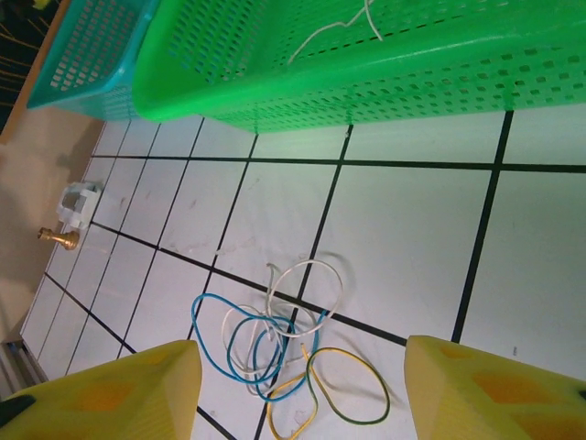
[INFO] left or right the green basket at (450, 57): right
[INFO] end effector to the green basket at (450, 57) axial: 56 millimeters
